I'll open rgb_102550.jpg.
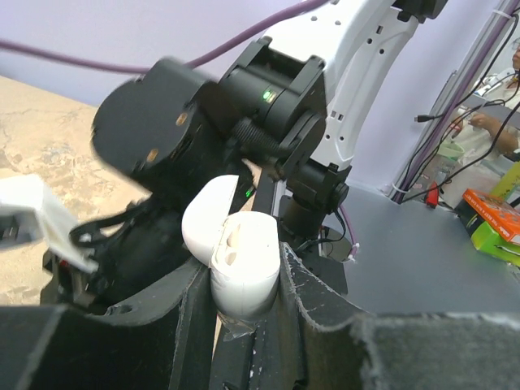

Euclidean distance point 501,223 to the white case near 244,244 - 735 millimetres
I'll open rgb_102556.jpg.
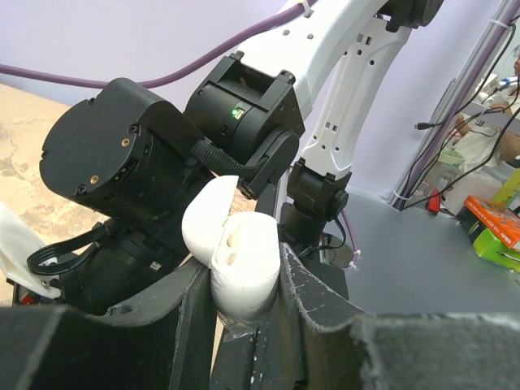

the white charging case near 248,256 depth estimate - 108 millimetres
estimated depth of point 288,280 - 96 millimetres
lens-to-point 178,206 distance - 191 millimetres
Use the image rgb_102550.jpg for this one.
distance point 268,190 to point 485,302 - 430 millimetres
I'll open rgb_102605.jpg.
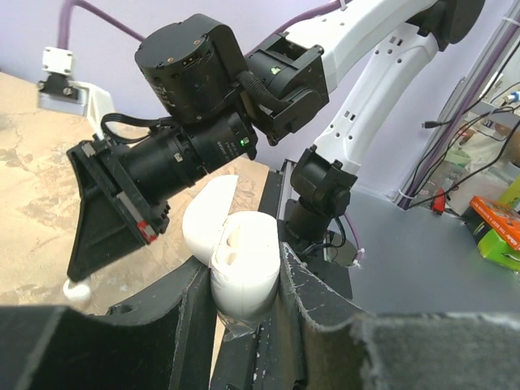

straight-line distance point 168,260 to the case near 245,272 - 333 millimetres
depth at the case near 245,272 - 102 millimetres
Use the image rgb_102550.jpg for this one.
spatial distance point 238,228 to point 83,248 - 121 millimetres
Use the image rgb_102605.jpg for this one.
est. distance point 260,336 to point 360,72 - 563 millimetres
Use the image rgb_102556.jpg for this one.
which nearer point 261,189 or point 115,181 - point 115,181
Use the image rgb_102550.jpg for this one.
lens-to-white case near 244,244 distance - 112 millimetres
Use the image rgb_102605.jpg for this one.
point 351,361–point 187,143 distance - 251 millimetres
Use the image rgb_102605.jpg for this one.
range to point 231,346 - 337 millimetres
